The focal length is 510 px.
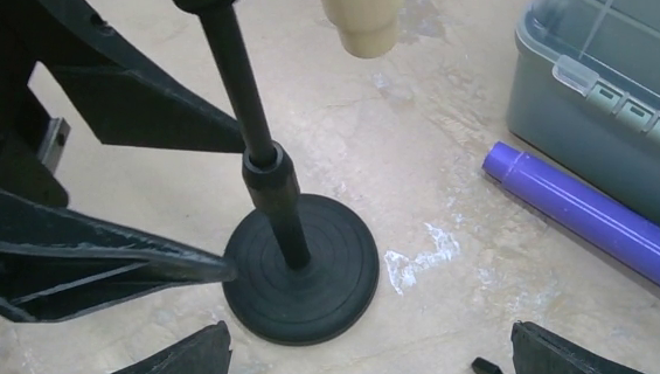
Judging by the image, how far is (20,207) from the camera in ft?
0.543

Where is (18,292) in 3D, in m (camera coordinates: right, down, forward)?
(-0.111, 0.038, 0.190)

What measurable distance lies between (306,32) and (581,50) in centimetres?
25.8

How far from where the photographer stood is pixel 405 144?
0.409 meters

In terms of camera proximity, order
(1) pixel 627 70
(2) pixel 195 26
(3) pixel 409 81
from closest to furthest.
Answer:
(1) pixel 627 70 → (3) pixel 409 81 → (2) pixel 195 26

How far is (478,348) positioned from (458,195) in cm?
11.6

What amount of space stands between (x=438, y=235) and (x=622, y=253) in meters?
0.128

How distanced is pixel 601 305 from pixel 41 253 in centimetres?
33.2

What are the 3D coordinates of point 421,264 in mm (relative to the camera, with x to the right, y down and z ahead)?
(66, 56, 359)

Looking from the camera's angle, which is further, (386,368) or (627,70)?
(386,368)

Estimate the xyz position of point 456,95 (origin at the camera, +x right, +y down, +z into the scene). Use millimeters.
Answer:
(109, -78, 429)

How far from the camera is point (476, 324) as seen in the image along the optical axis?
335 mm

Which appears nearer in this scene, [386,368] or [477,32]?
[386,368]

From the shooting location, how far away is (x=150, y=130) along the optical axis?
243 millimetres

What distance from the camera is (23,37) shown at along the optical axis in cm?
20.3

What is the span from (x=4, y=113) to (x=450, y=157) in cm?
29.7

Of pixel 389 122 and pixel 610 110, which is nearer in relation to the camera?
pixel 610 110

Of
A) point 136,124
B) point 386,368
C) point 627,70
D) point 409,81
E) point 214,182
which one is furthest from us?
point 409,81

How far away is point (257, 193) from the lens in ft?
0.799

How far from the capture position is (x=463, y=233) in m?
0.368

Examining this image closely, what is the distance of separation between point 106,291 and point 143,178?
0.212 m

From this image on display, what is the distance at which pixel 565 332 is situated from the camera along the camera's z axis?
327 mm

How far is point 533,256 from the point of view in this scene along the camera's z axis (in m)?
0.355
